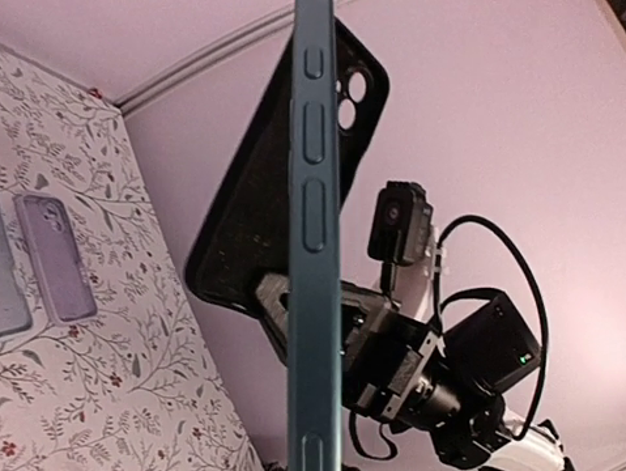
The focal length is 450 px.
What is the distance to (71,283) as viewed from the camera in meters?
0.442

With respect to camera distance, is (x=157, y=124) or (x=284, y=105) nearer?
(x=284, y=105)

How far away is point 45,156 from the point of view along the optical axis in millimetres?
483

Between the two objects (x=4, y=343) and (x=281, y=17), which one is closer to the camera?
(x=4, y=343)

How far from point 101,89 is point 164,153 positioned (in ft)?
0.553

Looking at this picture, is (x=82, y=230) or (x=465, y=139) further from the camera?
(x=465, y=139)

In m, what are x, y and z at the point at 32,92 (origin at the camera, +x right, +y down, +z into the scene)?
(-0.374, -0.196, 0.495)

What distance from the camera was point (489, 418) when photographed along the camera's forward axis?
0.313 m

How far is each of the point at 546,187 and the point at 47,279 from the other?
739 mm

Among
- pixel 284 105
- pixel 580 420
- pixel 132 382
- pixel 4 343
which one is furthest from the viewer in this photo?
pixel 580 420

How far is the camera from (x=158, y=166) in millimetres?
782

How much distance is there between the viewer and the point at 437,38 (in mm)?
721

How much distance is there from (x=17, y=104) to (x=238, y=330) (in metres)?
0.488

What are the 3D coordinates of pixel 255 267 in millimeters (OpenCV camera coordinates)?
(-29, 16, 220)

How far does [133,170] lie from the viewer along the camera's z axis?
2.339ft

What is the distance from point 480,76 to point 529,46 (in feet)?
0.402

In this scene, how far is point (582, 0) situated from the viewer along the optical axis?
0.683 metres

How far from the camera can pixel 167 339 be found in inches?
23.50

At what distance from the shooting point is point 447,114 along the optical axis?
0.713 metres

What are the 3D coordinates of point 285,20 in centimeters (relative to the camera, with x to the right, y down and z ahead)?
(-4.9, -38.9, 74.3)

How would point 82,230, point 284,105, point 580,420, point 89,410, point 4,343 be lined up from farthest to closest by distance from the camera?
point 580,420 → point 82,230 → point 89,410 → point 4,343 → point 284,105

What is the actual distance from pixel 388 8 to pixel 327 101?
77.9cm

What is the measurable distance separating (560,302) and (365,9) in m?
0.620
